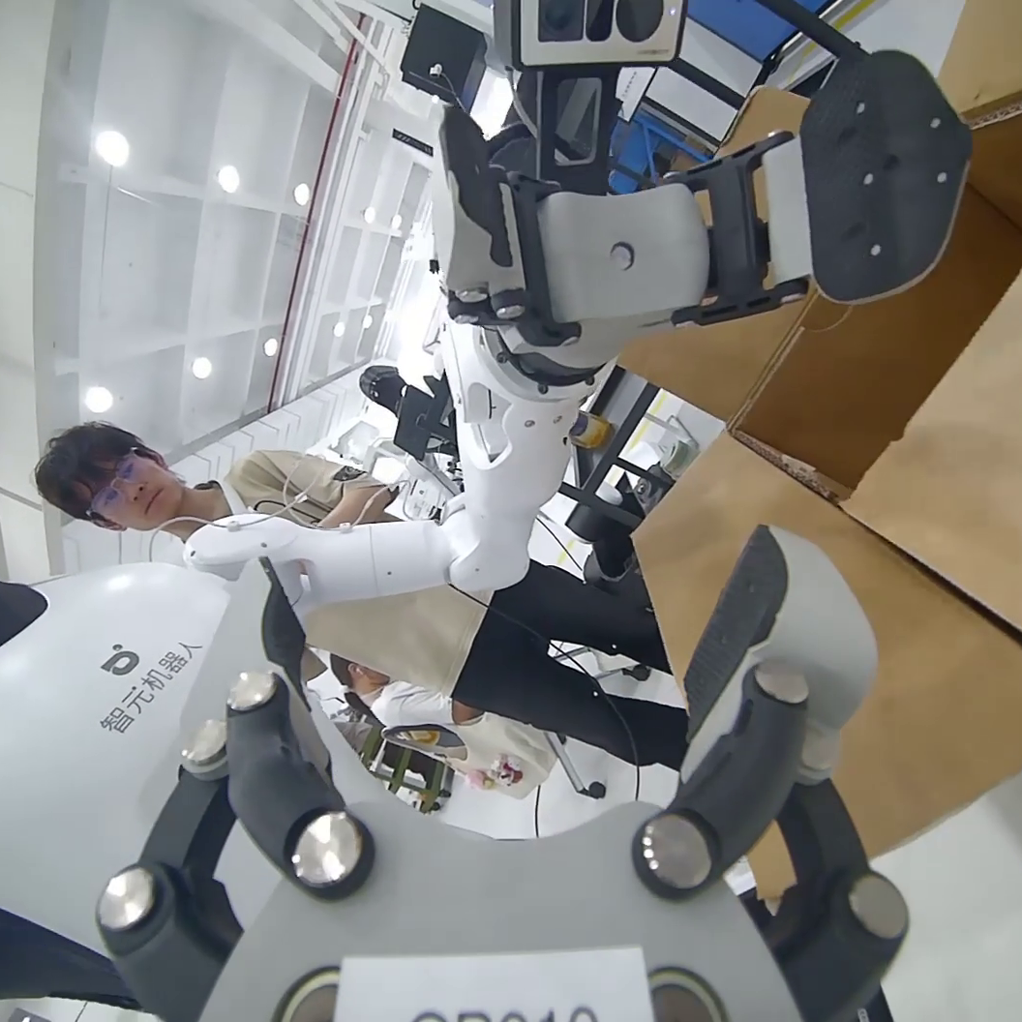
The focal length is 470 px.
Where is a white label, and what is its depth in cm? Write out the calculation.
Position in the image: (562, 984)
Edges: (340, 984), (647, 984)
Span in pixels = 647 - 340 = 307 px
Physical span: about 3.3 cm
Depth = focal length * physical span / span in pixels = 470 * 3.3 / 307 = 5.1 cm
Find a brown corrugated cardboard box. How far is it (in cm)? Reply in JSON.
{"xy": [1018, 484], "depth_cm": 15.3}
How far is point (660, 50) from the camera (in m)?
0.16
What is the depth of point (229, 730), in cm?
7.4
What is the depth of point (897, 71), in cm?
9.6
